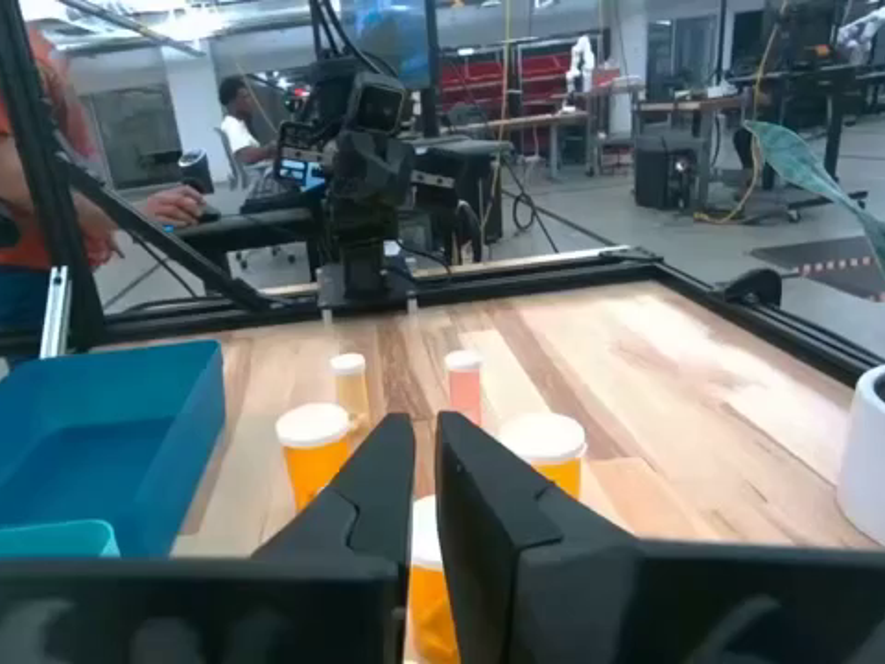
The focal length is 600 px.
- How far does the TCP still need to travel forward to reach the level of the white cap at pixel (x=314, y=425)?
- 8.2 inches.
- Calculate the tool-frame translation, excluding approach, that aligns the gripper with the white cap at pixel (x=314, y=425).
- 1.4 inches to the left, 4.5 inches down.
